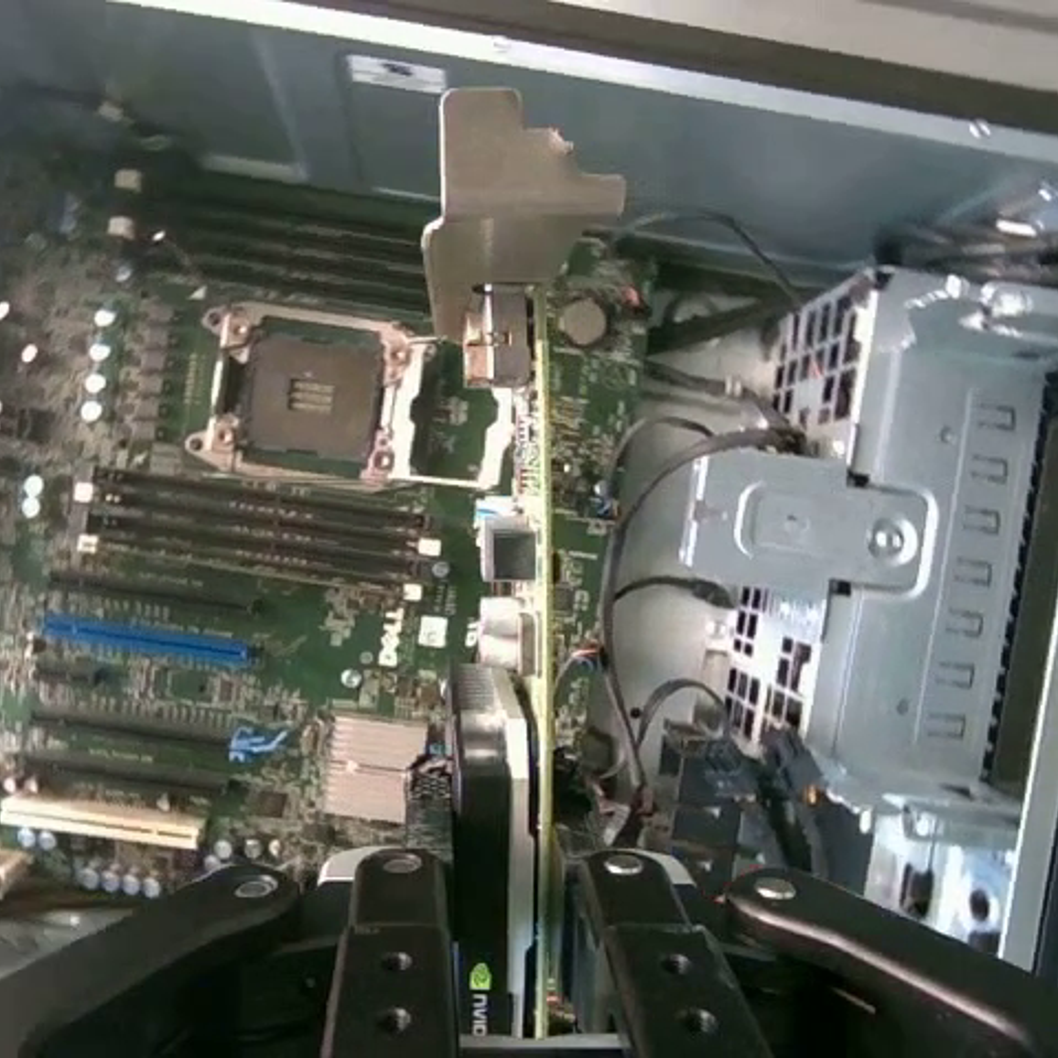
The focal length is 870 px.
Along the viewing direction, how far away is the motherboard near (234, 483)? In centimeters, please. 38.1cm.
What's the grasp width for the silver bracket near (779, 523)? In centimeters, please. 4.8cm.
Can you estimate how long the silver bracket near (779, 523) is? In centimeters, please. 8.6cm.
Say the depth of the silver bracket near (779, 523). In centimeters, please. 31.1cm.
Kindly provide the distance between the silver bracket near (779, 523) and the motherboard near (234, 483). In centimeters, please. 22.5cm.
